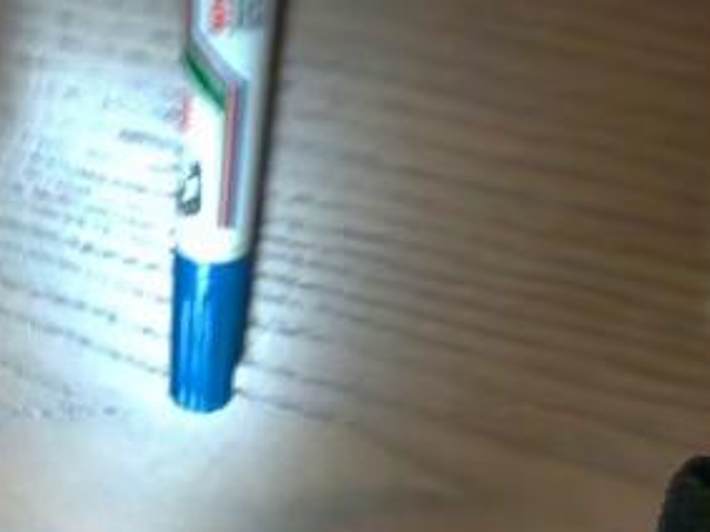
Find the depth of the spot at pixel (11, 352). 18.2 centimetres
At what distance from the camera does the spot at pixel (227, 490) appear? 20.0 centimetres
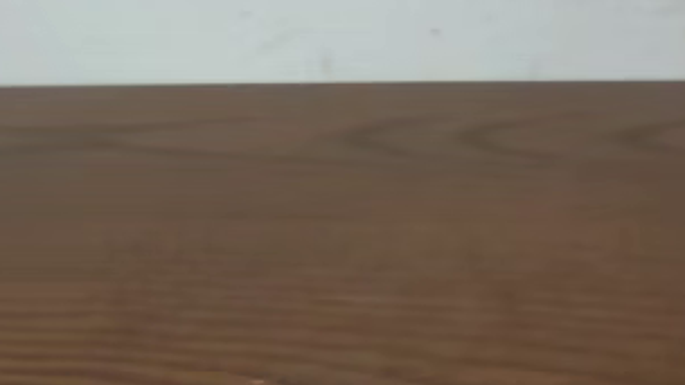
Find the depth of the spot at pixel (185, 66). 60.7 centimetres
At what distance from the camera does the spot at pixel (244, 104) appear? 58.9 centimetres
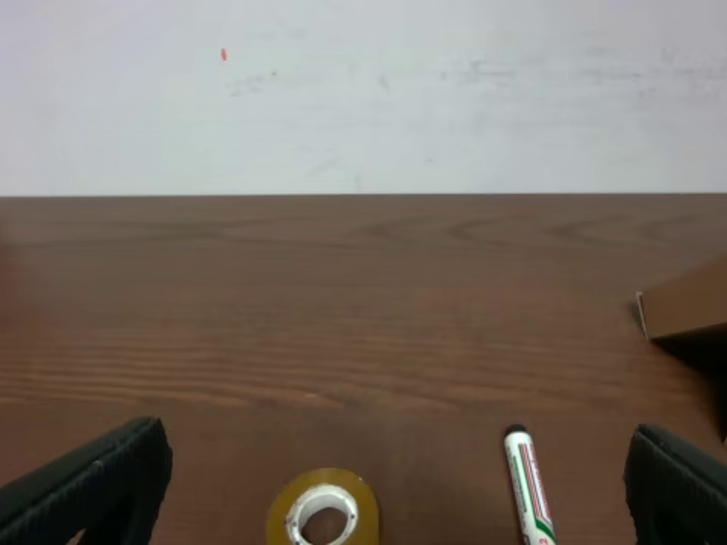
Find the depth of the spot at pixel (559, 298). 41.1 centimetres
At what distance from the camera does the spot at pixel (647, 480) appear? 8.3 centimetres
